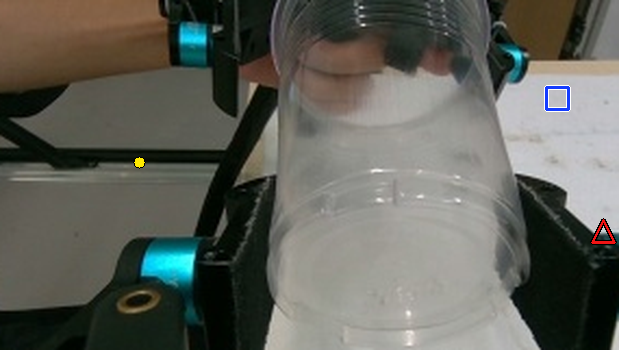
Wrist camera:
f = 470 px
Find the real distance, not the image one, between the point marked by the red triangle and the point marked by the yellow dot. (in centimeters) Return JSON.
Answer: {"estimate_cm": 121.9}
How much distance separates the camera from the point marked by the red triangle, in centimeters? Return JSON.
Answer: {"estimate_cm": 30.7}
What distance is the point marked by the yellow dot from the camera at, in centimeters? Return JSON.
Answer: {"estimate_cm": 132.7}
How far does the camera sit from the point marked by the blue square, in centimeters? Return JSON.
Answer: {"estimate_cm": 47.8}
